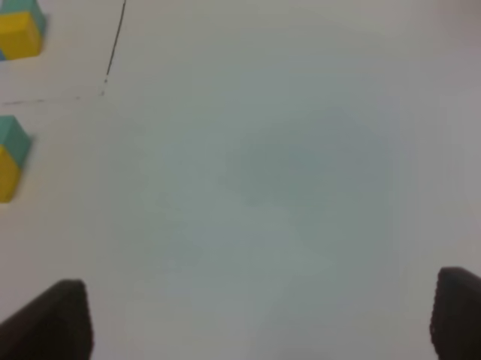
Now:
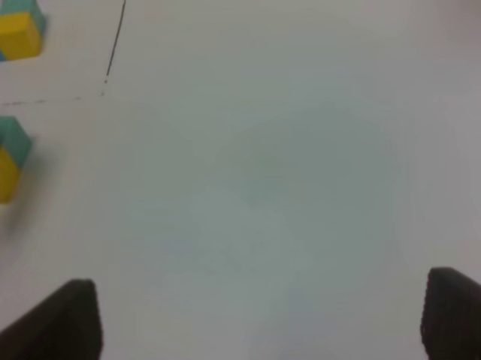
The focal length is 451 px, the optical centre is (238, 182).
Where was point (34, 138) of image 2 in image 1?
[33, 138]
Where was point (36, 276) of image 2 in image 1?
[35, 276]
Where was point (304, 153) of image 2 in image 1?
[306, 152]
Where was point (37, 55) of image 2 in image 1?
[37, 54]
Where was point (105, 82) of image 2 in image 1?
[105, 81]
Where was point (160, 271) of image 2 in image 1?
[160, 271]
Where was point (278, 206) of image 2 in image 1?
[279, 206]
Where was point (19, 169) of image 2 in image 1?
[18, 168]
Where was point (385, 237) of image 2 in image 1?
[387, 236]
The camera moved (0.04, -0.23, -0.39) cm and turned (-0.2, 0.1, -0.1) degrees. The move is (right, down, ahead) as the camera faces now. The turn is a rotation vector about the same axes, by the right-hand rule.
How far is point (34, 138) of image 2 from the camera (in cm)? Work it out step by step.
In image 1: (33, 138)
Lens distortion: small
Corrected for the turn = (33, 138) rotated by (0.2, -0.1, 0.1) degrees = (32, 136)
Parallax in x = 32 − 34 = -2 px, too small to triangulate
Depth ≈ 48.6 cm
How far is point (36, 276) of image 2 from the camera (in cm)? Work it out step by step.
In image 1: (35, 276)
Lens distortion: small
Corrected for the turn = (35, 276) rotated by (0.2, -0.1, 0.1) degrees = (34, 274)
Parallax in x = 34 − 36 = -2 px, too small to triangulate
Depth ≈ 38.8 cm
